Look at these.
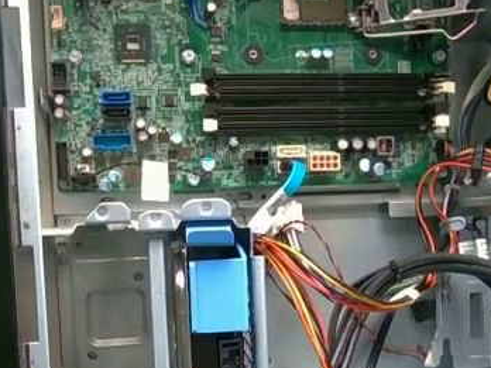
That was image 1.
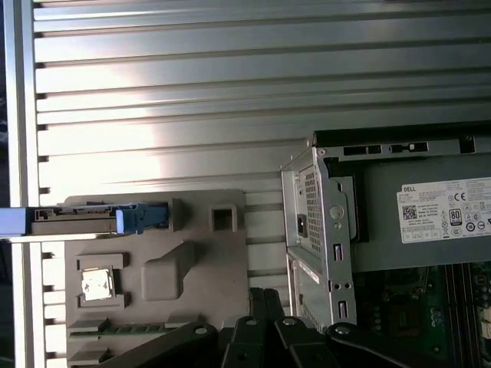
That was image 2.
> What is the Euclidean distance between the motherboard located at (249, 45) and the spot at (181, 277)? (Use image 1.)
Approximately 19.1 cm
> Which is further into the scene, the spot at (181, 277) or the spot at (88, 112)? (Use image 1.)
The spot at (88, 112)
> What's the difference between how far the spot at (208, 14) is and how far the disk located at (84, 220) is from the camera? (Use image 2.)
Approximately 17.0 cm
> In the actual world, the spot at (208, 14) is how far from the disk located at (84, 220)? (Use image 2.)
Approximately 30.7 cm
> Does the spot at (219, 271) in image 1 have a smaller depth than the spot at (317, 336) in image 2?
No
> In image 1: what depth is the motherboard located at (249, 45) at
Approximately 35.5 cm
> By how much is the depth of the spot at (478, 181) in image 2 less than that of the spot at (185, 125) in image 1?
12.4 cm
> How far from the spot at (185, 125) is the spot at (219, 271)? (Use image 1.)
Approximately 16.2 cm
